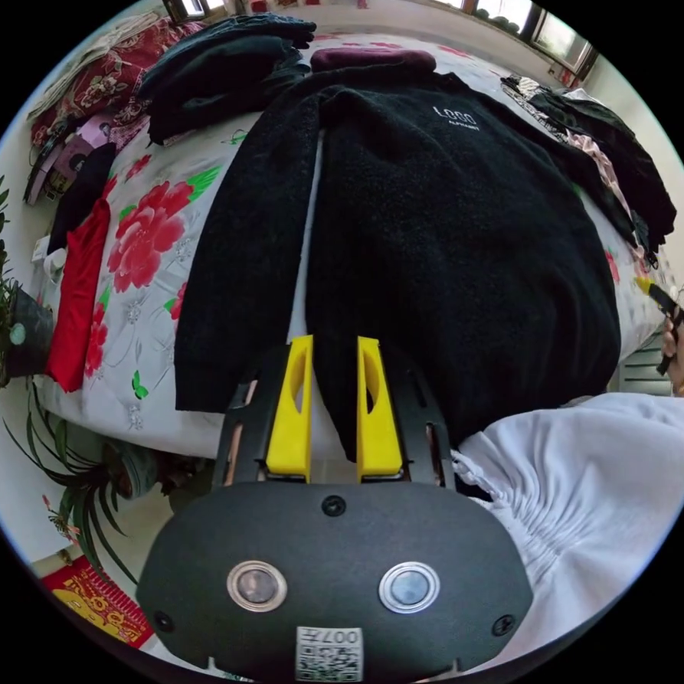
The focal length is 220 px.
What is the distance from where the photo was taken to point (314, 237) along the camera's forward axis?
0.218 metres

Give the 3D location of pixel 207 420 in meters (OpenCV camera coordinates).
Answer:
(-0.155, 0.092, 0.211)

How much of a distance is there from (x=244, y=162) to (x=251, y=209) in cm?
10.3

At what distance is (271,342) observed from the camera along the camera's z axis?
21.2 cm

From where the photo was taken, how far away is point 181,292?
0.229 meters

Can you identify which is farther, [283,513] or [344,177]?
[344,177]

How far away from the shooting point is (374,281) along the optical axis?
0.665ft

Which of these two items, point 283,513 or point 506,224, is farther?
point 506,224

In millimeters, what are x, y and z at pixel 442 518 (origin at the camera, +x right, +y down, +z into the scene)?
(28, 50, 44)

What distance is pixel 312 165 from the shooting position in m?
0.222

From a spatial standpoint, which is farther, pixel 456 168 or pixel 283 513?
pixel 456 168

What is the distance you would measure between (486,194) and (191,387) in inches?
17.14

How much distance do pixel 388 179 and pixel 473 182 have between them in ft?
0.421

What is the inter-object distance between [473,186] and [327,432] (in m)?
0.353

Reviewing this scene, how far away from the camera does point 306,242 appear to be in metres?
0.229

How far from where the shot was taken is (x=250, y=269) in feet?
0.703

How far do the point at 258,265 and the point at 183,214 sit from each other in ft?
0.633

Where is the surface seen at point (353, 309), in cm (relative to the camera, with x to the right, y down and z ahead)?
(1.1, -3.1, 20.6)

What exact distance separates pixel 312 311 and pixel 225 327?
96 mm

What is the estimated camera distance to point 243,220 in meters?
0.217

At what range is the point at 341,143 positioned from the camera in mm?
204
